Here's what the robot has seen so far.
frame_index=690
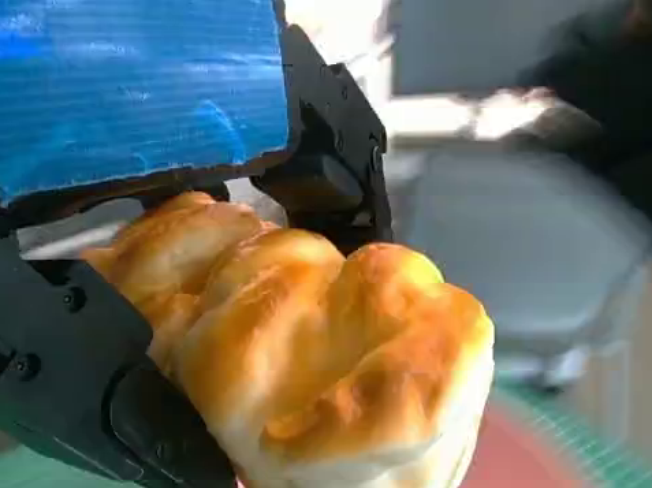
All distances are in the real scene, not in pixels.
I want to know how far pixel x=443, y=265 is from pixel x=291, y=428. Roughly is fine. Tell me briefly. Estimated: 104 centimetres.
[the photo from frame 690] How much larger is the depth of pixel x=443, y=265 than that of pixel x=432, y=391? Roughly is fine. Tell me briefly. 101 centimetres farther.
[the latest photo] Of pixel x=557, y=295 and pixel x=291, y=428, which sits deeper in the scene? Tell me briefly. Pixel x=557, y=295, I'd say.
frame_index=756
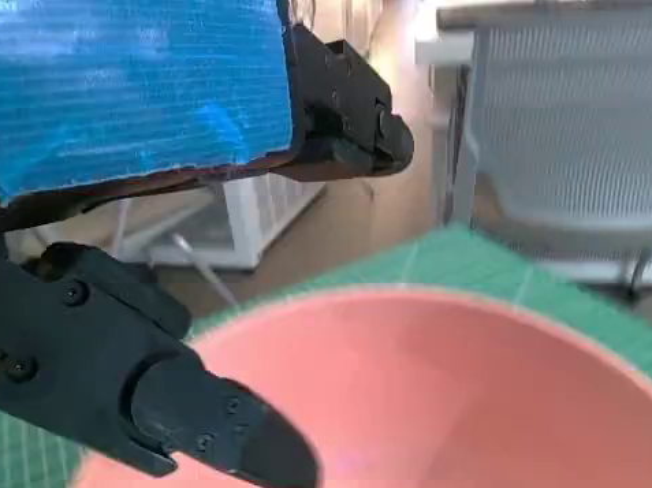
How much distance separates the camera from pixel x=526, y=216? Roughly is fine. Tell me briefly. Looks like 101 centimetres.
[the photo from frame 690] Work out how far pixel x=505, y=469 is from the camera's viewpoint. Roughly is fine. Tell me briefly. Close to 28 centimetres.
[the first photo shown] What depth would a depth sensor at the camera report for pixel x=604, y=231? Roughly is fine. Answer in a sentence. Its depth is about 103 centimetres.
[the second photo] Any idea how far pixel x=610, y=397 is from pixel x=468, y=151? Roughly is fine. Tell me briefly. Looks like 82 centimetres.
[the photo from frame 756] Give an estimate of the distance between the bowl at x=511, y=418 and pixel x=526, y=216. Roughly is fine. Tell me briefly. Roughly 84 centimetres.
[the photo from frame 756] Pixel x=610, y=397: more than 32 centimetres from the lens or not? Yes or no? No.
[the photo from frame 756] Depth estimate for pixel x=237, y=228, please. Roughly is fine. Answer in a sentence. The camera is 153 centimetres from pixel x=237, y=228.
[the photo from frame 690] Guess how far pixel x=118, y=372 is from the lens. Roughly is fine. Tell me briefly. About 8 centimetres from the camera.
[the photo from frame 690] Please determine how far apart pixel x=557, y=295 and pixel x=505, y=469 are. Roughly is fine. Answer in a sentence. It's about 90 centimetres.
